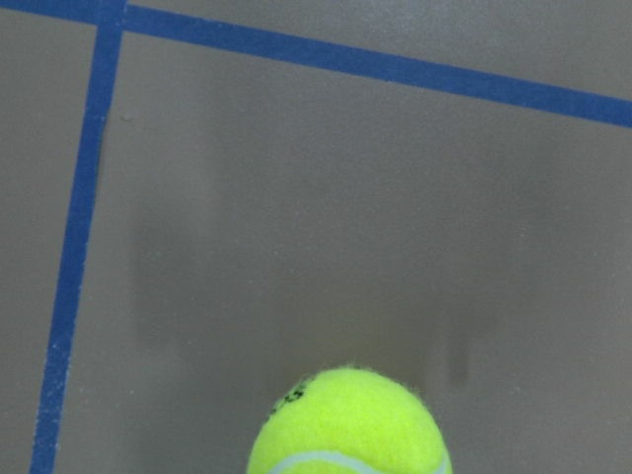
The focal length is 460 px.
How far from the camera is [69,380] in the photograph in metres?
0.190

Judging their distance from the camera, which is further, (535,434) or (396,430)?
(535,434)

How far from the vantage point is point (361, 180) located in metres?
0.181

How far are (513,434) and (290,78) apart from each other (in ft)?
0.566

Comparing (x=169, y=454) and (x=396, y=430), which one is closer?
(x=396, y=430)

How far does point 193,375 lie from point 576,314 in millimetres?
159

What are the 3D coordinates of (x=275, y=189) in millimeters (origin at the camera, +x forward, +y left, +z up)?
(182, 16, 18)

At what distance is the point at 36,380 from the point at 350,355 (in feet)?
0.432

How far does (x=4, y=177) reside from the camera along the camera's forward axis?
0.599ft

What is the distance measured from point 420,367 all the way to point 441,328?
0.062ft

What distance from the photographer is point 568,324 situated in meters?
0.186

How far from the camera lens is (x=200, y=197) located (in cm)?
18.3

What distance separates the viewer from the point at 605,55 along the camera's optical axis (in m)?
0.176

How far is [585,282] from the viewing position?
0.604ft

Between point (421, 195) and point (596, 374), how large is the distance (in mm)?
105

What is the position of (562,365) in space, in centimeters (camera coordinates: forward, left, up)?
(18.7, -10.1, -5.4)

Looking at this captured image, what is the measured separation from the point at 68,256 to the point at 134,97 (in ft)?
0.228

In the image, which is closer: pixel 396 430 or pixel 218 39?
pixel 396 430

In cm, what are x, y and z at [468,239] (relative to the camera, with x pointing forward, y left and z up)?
(18.3, -6.1, -0.2)

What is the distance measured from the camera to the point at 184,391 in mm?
190

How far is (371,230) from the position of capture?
0.183 meters
